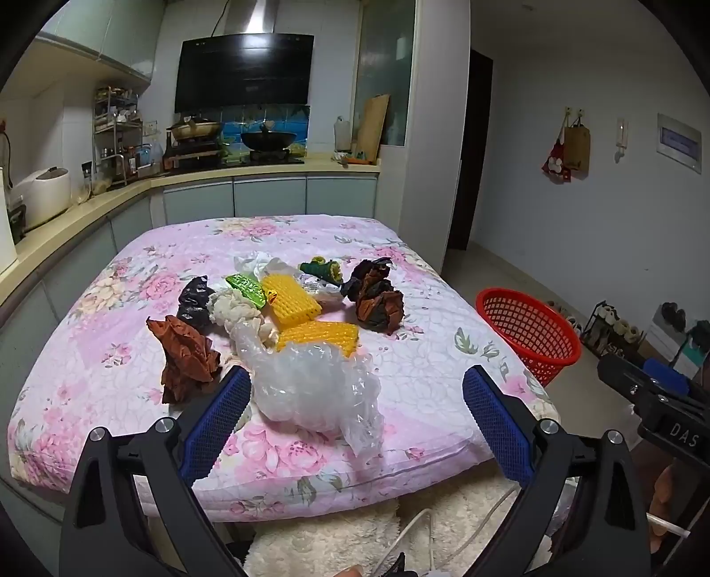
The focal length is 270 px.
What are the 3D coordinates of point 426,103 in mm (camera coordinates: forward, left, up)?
(971, -318, 850)

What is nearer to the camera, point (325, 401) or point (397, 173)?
point (325, 401)

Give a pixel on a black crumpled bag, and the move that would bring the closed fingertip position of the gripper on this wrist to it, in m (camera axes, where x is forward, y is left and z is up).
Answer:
(195, 302), offset (0.145, 0.181, 0.026)

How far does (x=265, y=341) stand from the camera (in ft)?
0.906

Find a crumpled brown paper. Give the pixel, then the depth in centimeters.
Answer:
(187, 360), 17.4 centimeters

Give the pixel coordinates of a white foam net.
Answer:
(240, 315)

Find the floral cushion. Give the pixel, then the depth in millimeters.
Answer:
(422, 369), 267 millimeters

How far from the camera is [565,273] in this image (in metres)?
1.650

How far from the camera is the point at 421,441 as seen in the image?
19.6 cm

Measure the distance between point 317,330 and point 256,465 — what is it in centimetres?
15.1

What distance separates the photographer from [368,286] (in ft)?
1.060

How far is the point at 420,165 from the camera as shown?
3.699 feet

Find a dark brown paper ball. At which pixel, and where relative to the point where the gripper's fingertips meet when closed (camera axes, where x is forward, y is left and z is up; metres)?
(377, 302), offset (0.175, -0.026, 0.026)

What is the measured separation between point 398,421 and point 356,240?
409 millimetres

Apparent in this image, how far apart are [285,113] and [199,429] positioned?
1904 mm

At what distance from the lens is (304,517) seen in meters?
0.169

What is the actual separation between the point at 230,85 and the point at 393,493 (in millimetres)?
1891

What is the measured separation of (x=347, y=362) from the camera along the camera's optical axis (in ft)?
0.590

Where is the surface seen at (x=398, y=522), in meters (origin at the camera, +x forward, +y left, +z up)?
(0.205, -0.044, -0.233)

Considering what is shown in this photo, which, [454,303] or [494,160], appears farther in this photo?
[494,160]

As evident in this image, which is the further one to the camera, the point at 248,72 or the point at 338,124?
the point at 338,124

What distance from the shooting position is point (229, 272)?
16.26 inches

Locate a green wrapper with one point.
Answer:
(246,289)
